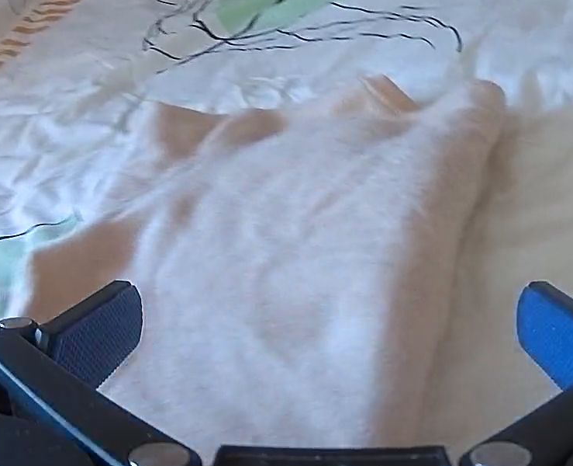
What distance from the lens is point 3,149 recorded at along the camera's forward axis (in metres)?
0.490

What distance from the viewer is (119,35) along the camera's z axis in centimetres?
63.0

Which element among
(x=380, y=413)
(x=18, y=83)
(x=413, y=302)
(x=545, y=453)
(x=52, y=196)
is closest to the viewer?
(x=545, y=453)

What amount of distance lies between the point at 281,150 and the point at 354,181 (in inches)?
2.33

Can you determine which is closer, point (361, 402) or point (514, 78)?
point (361, 402)

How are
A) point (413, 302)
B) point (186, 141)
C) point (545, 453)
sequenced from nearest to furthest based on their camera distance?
1. point (545, 453)
2. point (413, 302)
3. point (186, 141)

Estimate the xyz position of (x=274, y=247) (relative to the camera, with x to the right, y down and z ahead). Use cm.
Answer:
(-0.5, 0.6, 24.1)

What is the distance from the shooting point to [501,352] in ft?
0.676

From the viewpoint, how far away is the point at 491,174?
281mm

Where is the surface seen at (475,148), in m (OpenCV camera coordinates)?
(0.090, -0.039, 0.262)

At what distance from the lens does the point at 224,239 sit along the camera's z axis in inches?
9.99

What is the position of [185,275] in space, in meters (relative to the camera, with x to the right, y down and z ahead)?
(-0.043, 0.019, 0.246)

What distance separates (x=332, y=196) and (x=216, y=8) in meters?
0.444

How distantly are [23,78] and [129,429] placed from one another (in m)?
0.661

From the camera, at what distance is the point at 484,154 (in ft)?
0.871

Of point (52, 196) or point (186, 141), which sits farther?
point (52, 196)

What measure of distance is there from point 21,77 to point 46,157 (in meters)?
0.238

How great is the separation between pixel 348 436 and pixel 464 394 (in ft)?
0.165

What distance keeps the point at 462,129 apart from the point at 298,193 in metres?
0.087

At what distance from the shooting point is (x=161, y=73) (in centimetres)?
50.9

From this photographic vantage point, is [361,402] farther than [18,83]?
No

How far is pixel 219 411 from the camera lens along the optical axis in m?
0.202

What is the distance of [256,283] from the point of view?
0.232 metres
